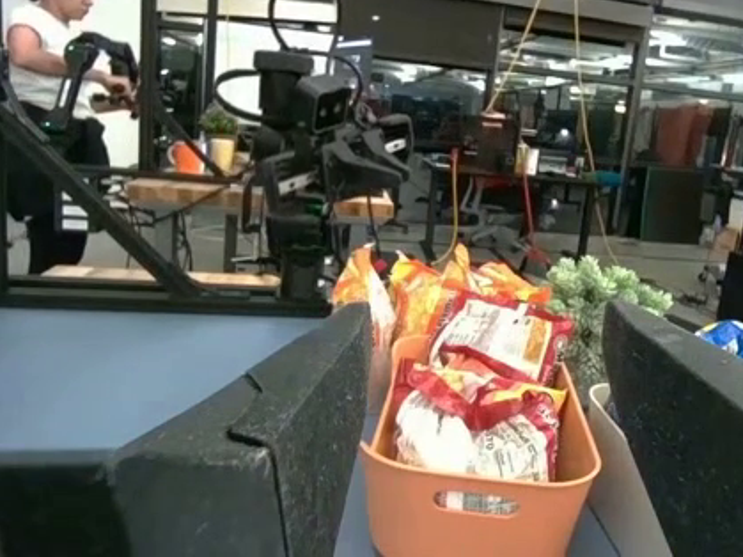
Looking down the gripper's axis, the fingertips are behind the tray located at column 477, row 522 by 14.5 centimetres.
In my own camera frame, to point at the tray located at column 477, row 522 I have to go down.
